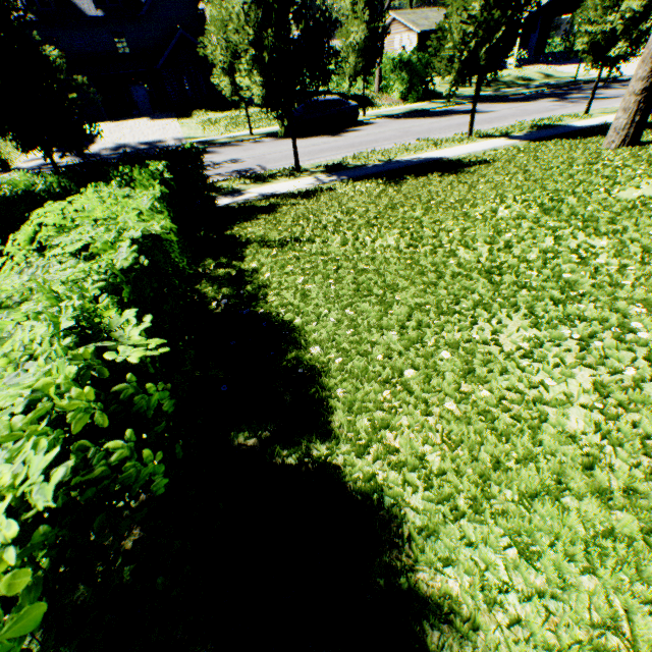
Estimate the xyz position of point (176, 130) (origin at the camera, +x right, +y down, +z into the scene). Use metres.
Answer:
(-11.07, -14.47, 24.17)

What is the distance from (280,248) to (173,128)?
83.0 feet

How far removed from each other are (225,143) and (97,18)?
20.4m

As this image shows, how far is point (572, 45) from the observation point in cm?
2561

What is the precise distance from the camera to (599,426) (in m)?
2.17

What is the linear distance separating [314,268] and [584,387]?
3.57m

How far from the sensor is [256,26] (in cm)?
962

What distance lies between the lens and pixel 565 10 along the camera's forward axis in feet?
120

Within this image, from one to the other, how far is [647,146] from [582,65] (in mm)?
39928

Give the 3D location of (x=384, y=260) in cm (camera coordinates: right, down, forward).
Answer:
(89, -100, 495)

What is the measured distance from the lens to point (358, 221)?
6.79 m

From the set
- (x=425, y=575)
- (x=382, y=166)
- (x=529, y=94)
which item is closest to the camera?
(x=425, y=575)

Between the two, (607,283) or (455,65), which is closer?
(607,283)

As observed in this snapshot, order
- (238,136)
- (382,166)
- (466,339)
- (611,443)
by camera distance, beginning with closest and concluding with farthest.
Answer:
(611,443), (466,339), (382,166), (238,136)

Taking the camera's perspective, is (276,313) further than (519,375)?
Yes

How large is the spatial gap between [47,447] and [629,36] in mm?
21893

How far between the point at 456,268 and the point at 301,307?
7.21 feet

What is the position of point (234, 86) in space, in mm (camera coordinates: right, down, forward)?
(-5270, -13868, 18844)

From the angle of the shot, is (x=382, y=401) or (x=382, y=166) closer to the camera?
(x=382, y=401)

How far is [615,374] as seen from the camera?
2566 mm

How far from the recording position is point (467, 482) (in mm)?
2035

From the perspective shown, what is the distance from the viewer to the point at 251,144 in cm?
1898

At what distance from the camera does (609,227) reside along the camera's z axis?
4.86 meters
